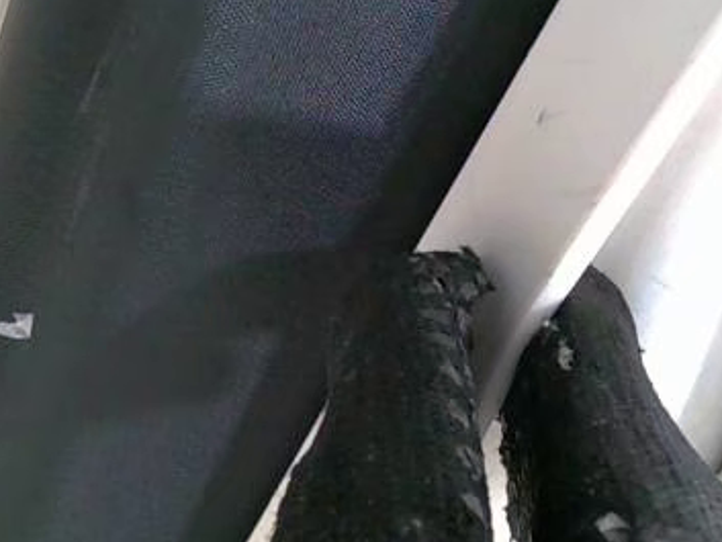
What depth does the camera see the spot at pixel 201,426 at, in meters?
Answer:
0.134 m.
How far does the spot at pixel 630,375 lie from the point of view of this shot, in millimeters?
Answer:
70 mm.
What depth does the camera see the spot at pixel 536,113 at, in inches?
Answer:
3.4 in.
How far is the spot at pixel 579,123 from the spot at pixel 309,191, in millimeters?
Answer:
46 mm.
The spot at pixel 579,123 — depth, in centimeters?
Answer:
8.1 cm.
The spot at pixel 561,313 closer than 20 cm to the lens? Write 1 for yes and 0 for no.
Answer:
1
